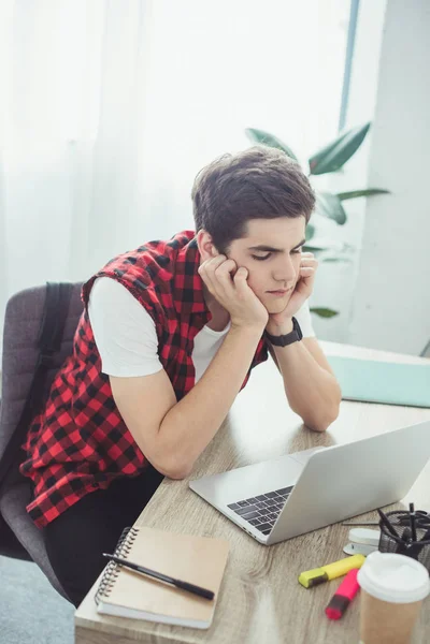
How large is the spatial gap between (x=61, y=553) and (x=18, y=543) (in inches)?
8.9

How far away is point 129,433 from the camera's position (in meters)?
1.29

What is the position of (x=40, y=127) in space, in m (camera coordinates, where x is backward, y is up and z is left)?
(-2.40, 0.66, 0.59)

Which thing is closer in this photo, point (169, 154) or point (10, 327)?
point (10, 327)

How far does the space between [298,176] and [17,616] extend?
1.26m

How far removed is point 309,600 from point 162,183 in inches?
77.1

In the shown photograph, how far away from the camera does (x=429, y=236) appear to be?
2561 mm

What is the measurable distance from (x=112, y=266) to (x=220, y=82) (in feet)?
4.82

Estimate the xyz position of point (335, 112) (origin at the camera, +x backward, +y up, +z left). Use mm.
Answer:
(-2637, 786, -452)

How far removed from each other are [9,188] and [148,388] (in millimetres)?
1523

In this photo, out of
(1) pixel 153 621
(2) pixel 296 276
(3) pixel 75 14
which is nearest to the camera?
(1) pixel 153 621

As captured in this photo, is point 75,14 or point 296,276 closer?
point 296,276

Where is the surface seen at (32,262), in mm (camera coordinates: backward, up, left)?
(-2510, 212, 649)

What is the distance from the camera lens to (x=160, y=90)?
248 cm

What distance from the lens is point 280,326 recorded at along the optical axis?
1.38m

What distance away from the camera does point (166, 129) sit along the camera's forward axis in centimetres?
251

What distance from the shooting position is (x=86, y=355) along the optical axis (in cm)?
132

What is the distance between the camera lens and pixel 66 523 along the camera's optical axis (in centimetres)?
122

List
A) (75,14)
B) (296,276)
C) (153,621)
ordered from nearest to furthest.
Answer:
(153,621) < (296,276) < (75,14)

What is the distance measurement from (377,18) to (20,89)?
1274mm

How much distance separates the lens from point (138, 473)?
1323 millimetres

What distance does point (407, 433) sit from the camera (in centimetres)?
95

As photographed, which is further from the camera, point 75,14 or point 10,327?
point 75,14
